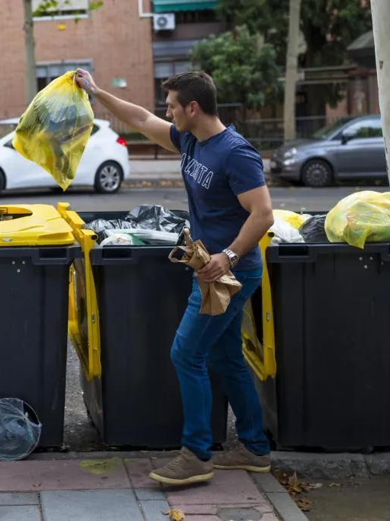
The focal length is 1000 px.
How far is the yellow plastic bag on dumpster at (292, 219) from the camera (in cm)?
513.3
